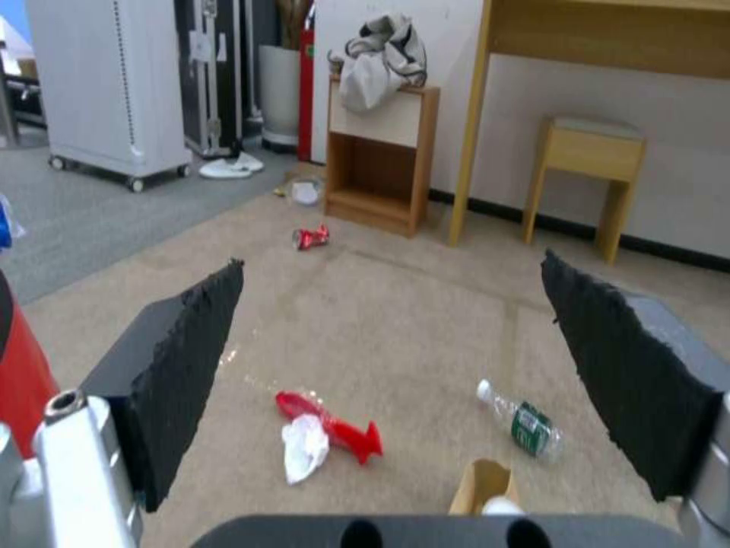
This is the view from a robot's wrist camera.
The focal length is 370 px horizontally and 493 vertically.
Camera distance of pixel (93,100)? Use a full sentence.
Pixel (93,100) has a depth from the camera of 154.9 centimeters.
Depth estimate for pixel (309,402), please. Use a full sentence.
The distance between the lens and pixel (309,402) is 71.4 centimeters.
What's nearer the camera in this picture, pixel (130,267) or pixel (635,421)? Use a full sentence.
In the comparison between pixel (130,267) and pixel (635,421), the closer to the camera is pixel (635,421).
Which of pixel (68,328) and pixel (602,301) is the camera farther from? Use a full sentence.
Comparing pixel (68,328) with pixel (602,301), the object at greater depth is pixel (68,328).
For this image, determine the depth of pixel (247,348). Use a full sentence.
The range from the camera to pixel (247,348) is 87.5 centimeters.
How far off is pixel (130,267) from pixel (93,100)? Use a full sentence.
In the real scene, pixel (93,100) and pixel (130,267) are separated by 81.8 centimeters, point to point.
Based on this photo, what's the distance between pixel (68,328) and pixel (635,421)? Use a full sentence.
Taking depth into account, pixel (68,328) and pixel (635,421) are 109.4 centimeters apart.
